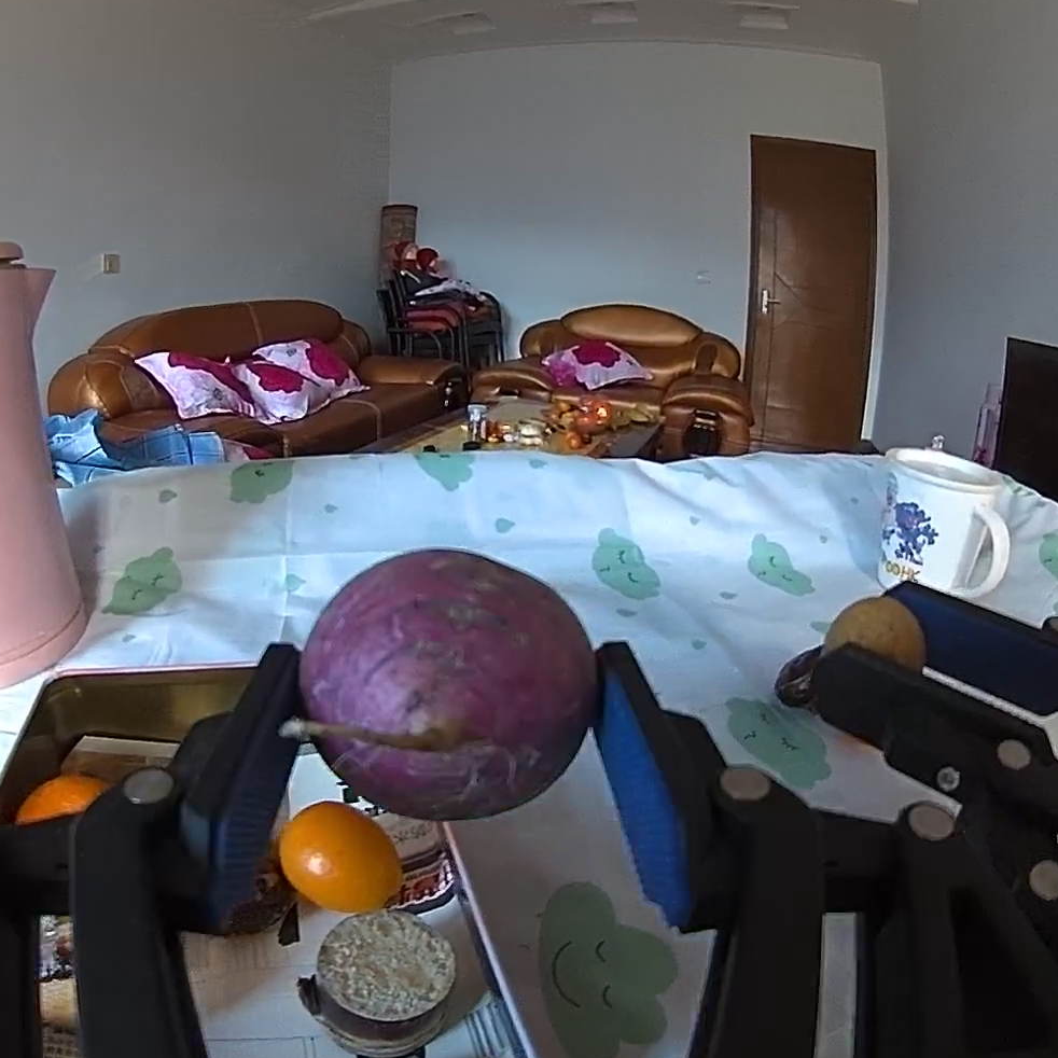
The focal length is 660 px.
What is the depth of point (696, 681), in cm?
31.5
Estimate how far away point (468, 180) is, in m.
4.32
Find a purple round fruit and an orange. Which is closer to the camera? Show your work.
Purple round fruit: pixel (450, 674), depth ≈ 9.3 cm
Orange: pixel (336, 859), depth ≈ 17.6 cm
Comparison: 9.3 < 17.6
Closer: purple round fruit
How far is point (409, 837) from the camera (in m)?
0.21
